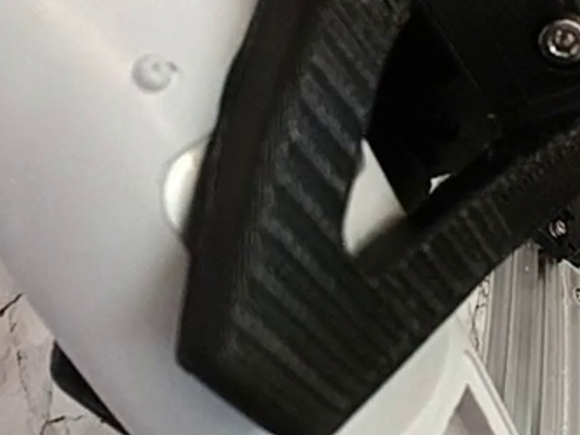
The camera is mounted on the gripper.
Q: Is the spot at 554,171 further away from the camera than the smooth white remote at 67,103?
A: Yep.
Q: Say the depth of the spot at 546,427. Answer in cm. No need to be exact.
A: 27 centimeters.
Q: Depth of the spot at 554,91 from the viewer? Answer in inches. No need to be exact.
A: 3 inches.
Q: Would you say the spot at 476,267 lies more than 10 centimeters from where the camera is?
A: Nope.
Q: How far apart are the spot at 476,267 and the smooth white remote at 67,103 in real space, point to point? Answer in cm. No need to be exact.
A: 4 centimeters.
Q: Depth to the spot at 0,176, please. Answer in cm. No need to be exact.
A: 5 centimeters.
